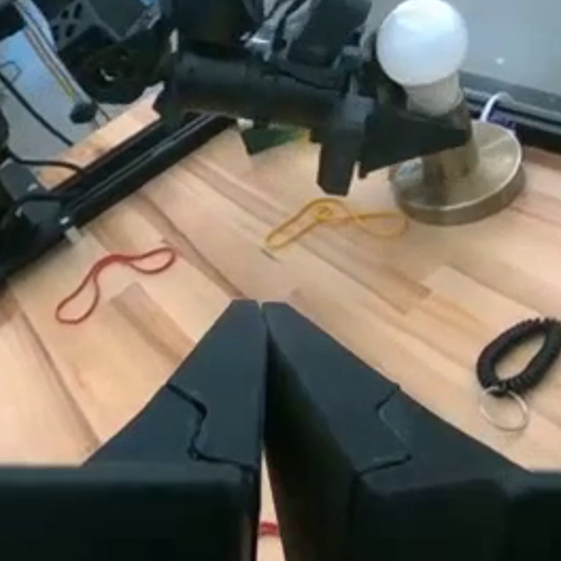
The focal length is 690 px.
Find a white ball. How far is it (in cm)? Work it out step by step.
Pixel: (419, 37)
Edge pixels: (377, 41), (466, 41)
Size in pixels = 466 - 377 = 89 px
Physical size ≈ 5.7 cm
Distance from the camera = focal length × physical size / size in pixels = 690 × 5.7 / 89 = 44.2 cm
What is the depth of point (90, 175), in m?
0.746
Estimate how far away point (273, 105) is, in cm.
47.9
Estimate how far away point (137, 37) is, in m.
0.469
